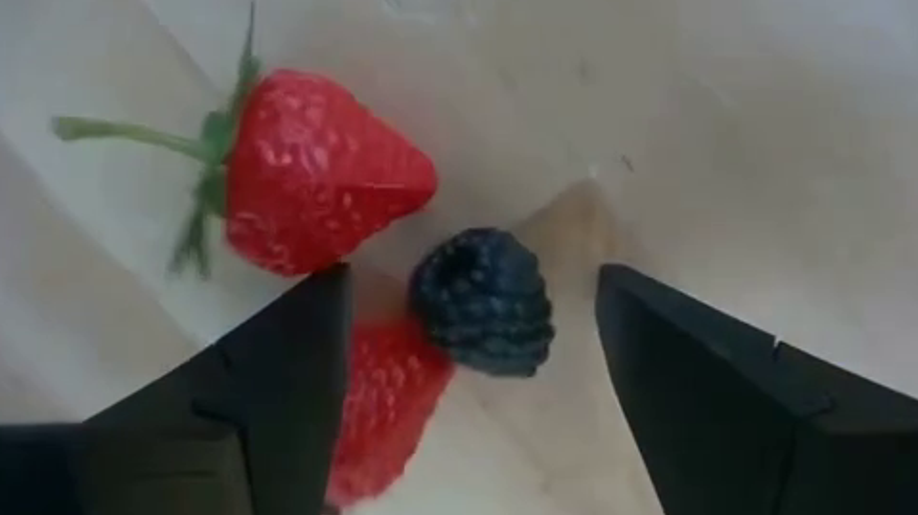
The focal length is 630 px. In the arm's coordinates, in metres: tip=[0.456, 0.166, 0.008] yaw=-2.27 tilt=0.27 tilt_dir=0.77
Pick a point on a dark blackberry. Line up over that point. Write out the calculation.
Dark blackberry: pixel (481, 301)
Going straight down, the gripper lands at: (493, 293)
Gap right in the picture ≈ -0.001 m
Gap up in the picture ≈ 0.001 m
Picture right, in the arm's axes = (cos(yaw), sin(yaw)) = (cos(-2.27), sin(-2.27)) = (-0.644, -0.765)
Picture up, in the arm's axes = (-sin(yaw), cos(yaw)) = (0.765, -0.644)
Move = gap right × picture right + gap up × picture up = -0.001 × (-0.644, -0.765) + 0.001 × (0.765, -0.644) = (0.001, 0.000) m
Goal = tip + move = (0.456, 0.166) + (0.001, 0.000) = (0.457, 0.166) m
Distance to move = √(0.001² + 0.000²) = 0.001 m
Lined up before the move (within 0.02 m)? 0.001 < 0.02, so yes
